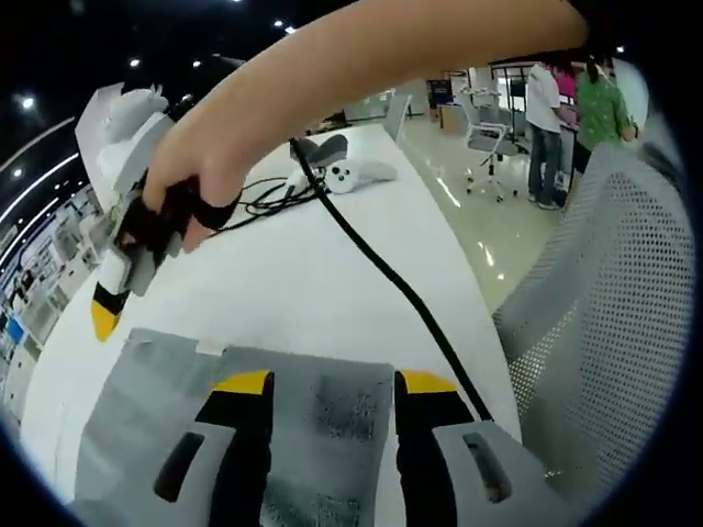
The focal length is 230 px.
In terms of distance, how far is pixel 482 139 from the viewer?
174.1 centimetres

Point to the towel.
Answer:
[154, 406]

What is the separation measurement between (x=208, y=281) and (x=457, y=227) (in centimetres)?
192.4

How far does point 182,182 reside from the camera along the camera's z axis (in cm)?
12.3

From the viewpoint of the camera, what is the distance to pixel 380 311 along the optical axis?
0.199 meters

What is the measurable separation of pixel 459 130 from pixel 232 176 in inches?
218.12

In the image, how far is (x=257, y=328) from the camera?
20.5 cm

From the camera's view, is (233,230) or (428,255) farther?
(233,230)

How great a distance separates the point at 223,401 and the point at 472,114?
2.589m

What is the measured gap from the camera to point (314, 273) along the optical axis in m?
0.253

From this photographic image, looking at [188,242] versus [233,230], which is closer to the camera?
[188,242]

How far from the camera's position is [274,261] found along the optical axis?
28.6cm

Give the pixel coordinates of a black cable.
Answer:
[387,272]

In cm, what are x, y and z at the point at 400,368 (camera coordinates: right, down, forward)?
(4.0, 7.3, 15.4)

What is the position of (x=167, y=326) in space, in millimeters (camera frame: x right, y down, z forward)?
(-223, 75, 225)

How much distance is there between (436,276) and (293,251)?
17.6 centimetres

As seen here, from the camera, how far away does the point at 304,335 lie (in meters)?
0.192

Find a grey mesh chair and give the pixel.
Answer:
(604, 307)

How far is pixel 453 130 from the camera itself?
13.618 feet

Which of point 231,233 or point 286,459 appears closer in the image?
point 286,459

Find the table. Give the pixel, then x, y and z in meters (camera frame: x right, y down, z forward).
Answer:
(286,286), at (-0.063, 0.020, 0.247)
